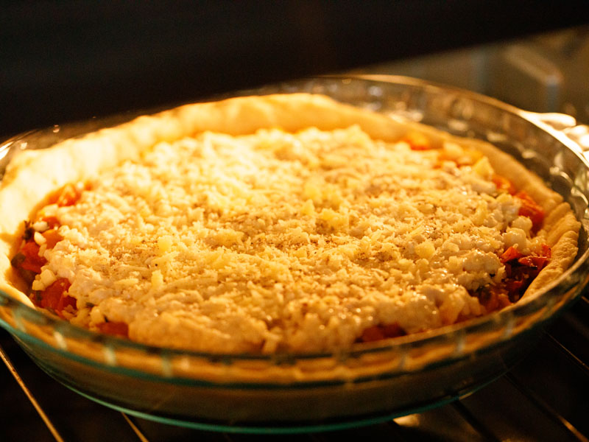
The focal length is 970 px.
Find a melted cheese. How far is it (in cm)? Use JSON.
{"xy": [283, 241], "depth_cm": 40.0}
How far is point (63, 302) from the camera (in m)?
0.38
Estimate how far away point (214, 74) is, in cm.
35.8
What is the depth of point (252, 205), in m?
0.42
